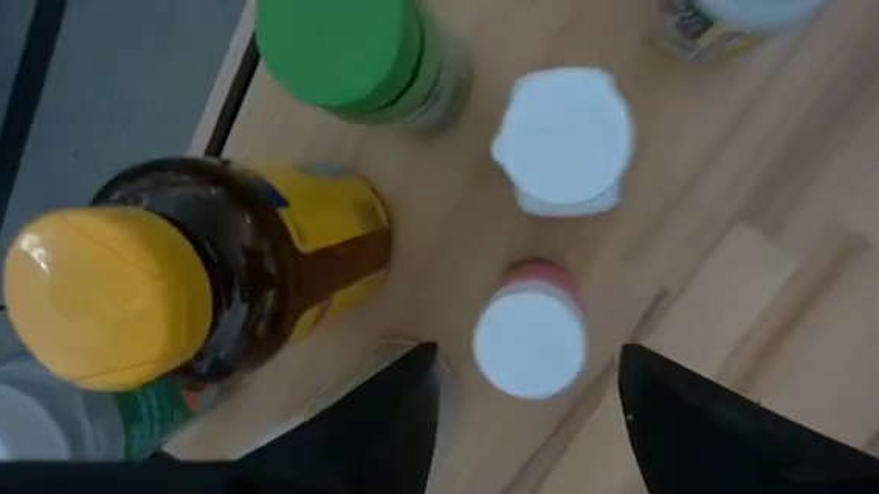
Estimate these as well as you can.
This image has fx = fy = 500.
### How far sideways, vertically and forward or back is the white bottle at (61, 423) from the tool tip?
left: 170 mm, down: 56 mm and forward: 58 mm

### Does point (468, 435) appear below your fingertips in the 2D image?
yes

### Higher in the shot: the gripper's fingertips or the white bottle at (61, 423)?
the gripper's fingertips

